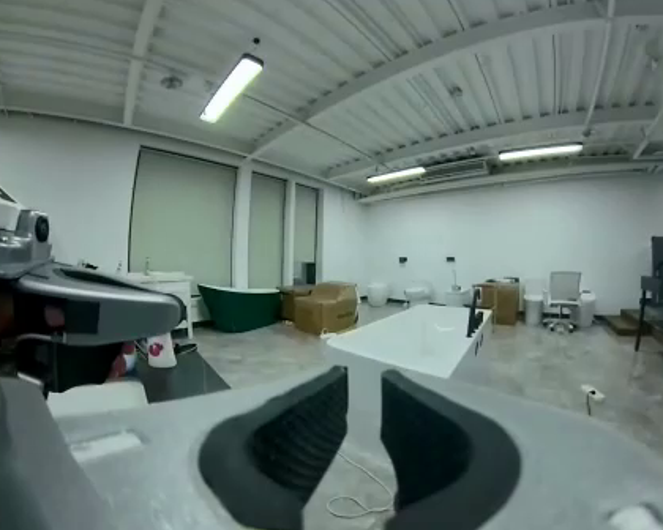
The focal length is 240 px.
Relative to the camera, point (199, 220) sits at a depth of three hundred forty-six centimetres.
The camera is separated from point (523, 78) by one hundred fifty-four centimetres.
From the lens, point (232, 346) is about two hundred seventy-three centimetres away.
The estimated depth of point (518, 226) from the camera is three hundred forty-nine centimetres.
